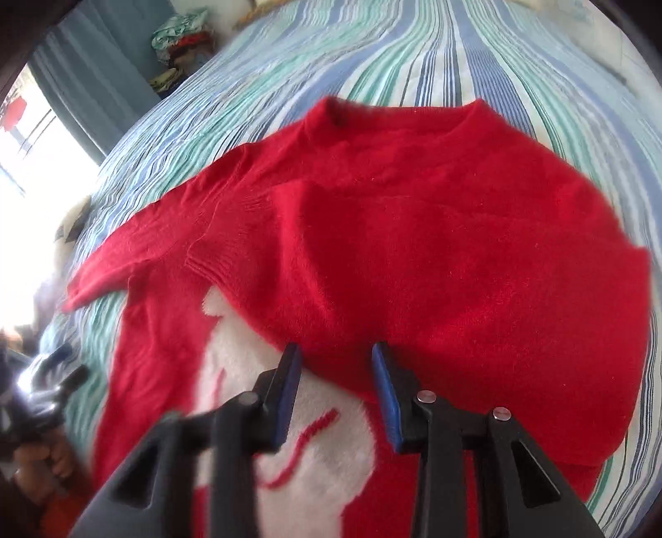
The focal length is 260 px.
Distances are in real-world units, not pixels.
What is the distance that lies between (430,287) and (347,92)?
10.05 inches

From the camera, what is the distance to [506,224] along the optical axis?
12.2cm

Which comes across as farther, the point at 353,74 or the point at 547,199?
the point at 353,74

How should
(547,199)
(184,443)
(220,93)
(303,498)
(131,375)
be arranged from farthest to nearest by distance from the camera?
(220,93) → (131,375) → (547,199) → (303,498) → (184,443)

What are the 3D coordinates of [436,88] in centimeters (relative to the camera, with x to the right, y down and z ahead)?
(11.0, -21.2, 19.9)

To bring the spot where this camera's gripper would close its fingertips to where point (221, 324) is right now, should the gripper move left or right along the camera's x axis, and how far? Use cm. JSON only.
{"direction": "left", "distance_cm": 7.1}

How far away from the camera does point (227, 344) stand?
141mm

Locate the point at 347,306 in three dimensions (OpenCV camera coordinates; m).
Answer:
(0.007, 0.010, 0.127)

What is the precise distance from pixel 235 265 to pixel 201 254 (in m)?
0.04

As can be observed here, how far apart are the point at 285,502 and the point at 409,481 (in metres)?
0.07

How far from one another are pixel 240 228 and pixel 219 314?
0.07 metres

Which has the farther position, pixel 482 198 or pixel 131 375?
pixel 131 375

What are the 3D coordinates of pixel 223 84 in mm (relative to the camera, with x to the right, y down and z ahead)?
(-283, -512, 457)

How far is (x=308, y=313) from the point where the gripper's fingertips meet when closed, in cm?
2.7

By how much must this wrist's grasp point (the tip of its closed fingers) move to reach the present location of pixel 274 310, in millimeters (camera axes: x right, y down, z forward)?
(-34, -23, 9)

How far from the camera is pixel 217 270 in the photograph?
0.16 meters

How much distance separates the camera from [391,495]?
3.35 inches

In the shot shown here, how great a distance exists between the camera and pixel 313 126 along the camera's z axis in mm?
190

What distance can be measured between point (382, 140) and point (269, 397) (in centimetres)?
18.6

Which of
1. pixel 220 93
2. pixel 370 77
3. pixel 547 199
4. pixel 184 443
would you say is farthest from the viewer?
pixel 220 93

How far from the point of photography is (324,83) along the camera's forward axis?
0.885ft

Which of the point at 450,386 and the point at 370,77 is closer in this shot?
the point at 450,386

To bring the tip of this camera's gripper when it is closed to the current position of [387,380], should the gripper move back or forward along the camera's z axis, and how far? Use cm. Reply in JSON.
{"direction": "back", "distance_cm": 4.3}

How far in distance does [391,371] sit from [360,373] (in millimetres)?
26

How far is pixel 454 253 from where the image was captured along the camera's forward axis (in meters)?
0.12

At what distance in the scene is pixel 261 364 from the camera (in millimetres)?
130

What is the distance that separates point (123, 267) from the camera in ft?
0.69
